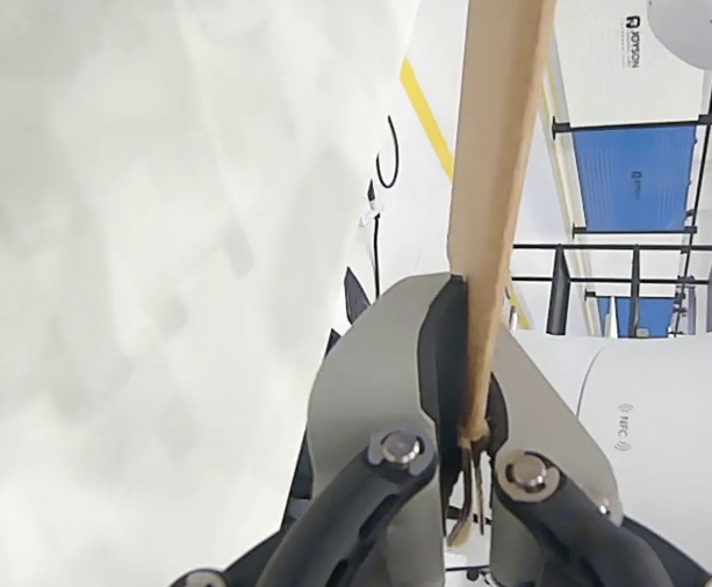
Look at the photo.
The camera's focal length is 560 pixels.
How far from the carton located at x=510, y=56 is pixel x=579, y=471? -> 6.9 cm.
Give me the range from the camera to pixel x=580, y=469. -> 8.6 cm.
Where along the depth axis is the carton located at x=510, y=56, counting from the camera? -> 8.8 cm.
Estimate the distance between the camera and pixel x=415, y=114. -> 204.9 cm.
Is pixel x=138, y=531 at a shallower depth than pixel x=1, y=49? -> No.
Looking at this photo, is pixel x=439, y=16 or pixel x=66, y=87 farther from where the picture was taken? -> Pixel x=439, y=16.
Estimate depth: pixel x=579, y=471. -> 8.5 cm.
Give an estimate of the distance between pixel x=415, y=114 and pixel x=66, y=87. -> 193.6 cm.
